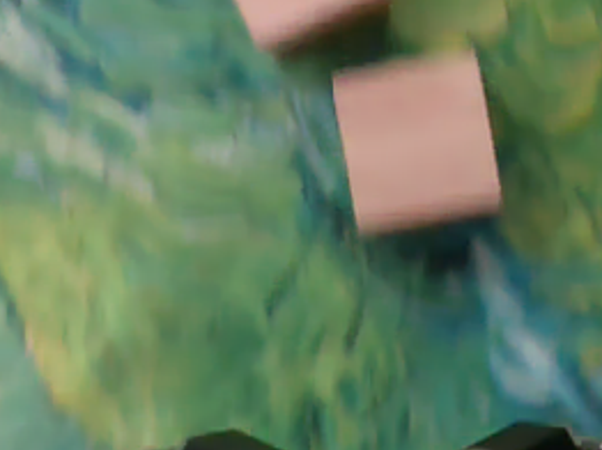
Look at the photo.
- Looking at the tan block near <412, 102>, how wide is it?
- 2.3 in.
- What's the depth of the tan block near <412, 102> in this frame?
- 16.4 in.
